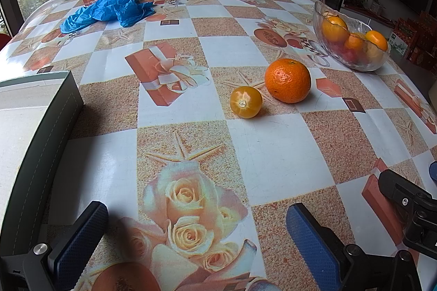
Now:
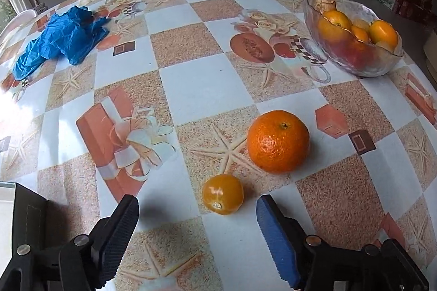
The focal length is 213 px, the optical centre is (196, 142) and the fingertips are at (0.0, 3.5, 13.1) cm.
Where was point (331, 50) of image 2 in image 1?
[331, 48]
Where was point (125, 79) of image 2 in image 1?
[170, 39]
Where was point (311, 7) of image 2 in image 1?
[318, 13]
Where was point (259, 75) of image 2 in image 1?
[275, 52]
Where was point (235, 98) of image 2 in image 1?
[255, 60]
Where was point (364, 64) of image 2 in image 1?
[358, 59]
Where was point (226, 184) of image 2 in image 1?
[250, 91]
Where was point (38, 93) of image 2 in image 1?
[87, 41]
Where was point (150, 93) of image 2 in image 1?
[190, 48]
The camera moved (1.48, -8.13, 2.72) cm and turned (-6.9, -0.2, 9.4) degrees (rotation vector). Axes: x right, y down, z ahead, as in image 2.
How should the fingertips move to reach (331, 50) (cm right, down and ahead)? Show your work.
Same point in image 1: (331, 48)
Lens distortion: too large to triangulate
Depth by eye ≈ 15.7 cm
Right of the camera ≈ 12.6 cm
Down from the camera ≈ -8.6 cm
Offset = (right, down, depth) - fingertips = (12.6, -8.6, 15.7) - (0.0, 3.5, 13.1) = (12.6, -12.1, 2.6) cm
Between the fingers? no
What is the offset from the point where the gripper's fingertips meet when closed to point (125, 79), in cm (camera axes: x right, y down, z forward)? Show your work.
Same point in image 1: (170, 39)
Lens distortion: too large to triangulate
Depth by eye ≈ 18.1 cm
Right of the camera ≈ -6.5 cm
Down from the camera ≈ -5.8 cm
Offset = (right, down, depth) - fingertips = (-6.5, -5.8, 18.1) - (0.0, 3.5, 13.1) = (-6.5, -9.3, 5.0) cm
Between the fingers? no
